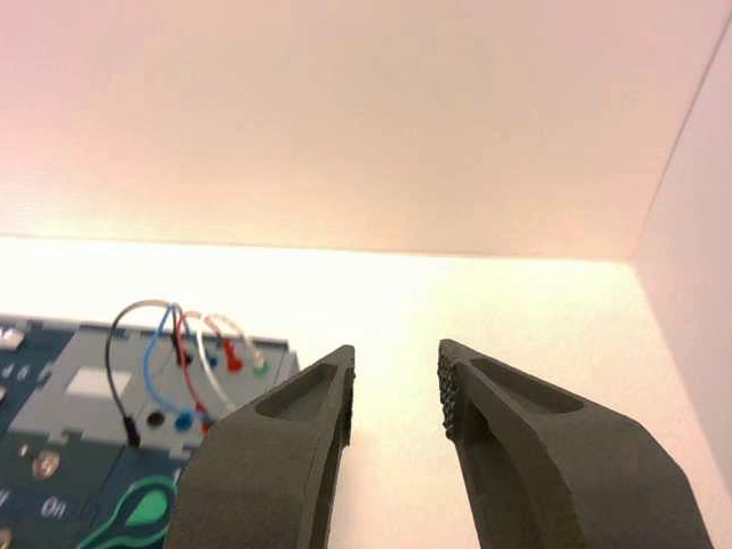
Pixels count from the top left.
Give the 3D distance separating pixel (641, 53) and pixel (615, 380). Answer in cm. A rough figure will do. Tell me briefly. Answer: Straight line: 32 centimetres.
Pixel (692, 118) or pixel (325, 429), which one's closer? Tell me briefly. Answer: Should be pixel (325, 429).
Checking: how far is pixel (128, 224) from my camera right now? Answer in cm. A rough figure will do. Tell me briefly. Answer: Maybe 64 centimetres.
What distance separates pixel (135, 356) from the camera? Answer in cm. A rough figure will do. Answer in a sentence. Answer: The camera is 42 centimetres from pixel (135, 356).
